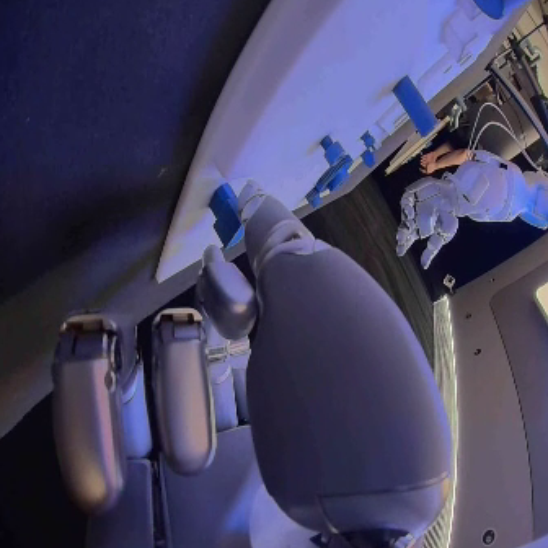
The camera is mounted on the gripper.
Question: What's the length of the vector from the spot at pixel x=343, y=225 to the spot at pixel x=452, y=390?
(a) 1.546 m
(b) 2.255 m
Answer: (a) 1.546 m

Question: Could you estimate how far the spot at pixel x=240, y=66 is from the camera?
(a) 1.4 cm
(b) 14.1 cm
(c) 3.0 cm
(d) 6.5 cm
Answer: (d) 6.5 cm

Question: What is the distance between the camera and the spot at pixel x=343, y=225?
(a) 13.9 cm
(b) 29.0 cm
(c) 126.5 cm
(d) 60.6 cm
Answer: (c) 126.5 cm

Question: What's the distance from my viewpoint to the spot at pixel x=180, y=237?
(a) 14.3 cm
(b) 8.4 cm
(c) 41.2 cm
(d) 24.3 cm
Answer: (a) 14.3 cm

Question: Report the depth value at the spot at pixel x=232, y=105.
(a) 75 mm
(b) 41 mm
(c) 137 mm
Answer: (a) 75 mm

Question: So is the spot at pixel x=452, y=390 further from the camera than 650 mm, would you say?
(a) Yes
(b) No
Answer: (a) Yes

